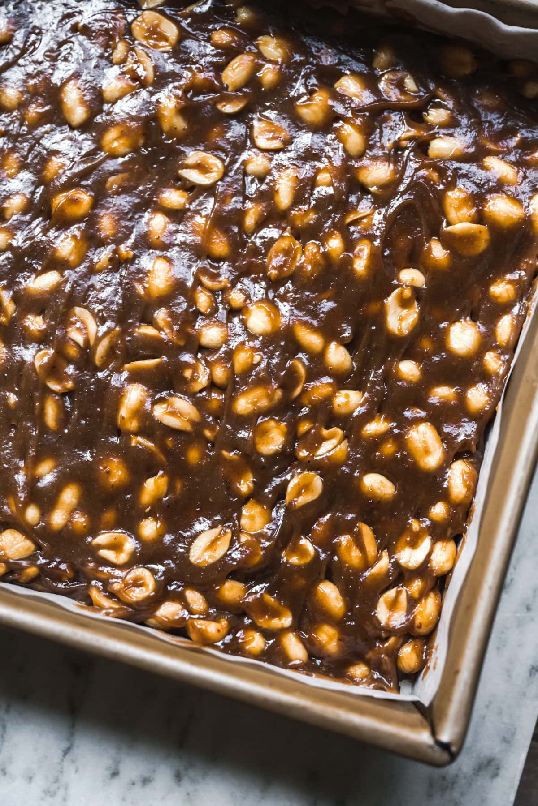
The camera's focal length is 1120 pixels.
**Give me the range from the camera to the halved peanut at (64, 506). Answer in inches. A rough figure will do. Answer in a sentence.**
The halved peanut at (64, 506) sits 13 in from the camera.

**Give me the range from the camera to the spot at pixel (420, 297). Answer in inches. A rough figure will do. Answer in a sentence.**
The spot at pixel (420, 297) sits 13 in from the camera.

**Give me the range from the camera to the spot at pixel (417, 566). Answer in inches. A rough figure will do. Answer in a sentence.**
The spot at pixel (417, 566) sits 13 in from the camera.

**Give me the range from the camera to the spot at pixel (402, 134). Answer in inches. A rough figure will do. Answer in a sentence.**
The spot at pixel (402, 134) sits 13 in from the camera.

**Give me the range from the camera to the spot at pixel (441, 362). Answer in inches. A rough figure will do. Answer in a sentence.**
The spot at pixel (441, 362) sits 13 in from the camera.

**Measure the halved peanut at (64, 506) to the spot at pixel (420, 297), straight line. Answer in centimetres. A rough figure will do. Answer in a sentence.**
distance from the halved peanut at (64, 506) to the spot at pixel (420, 297) is roughly 12 cm

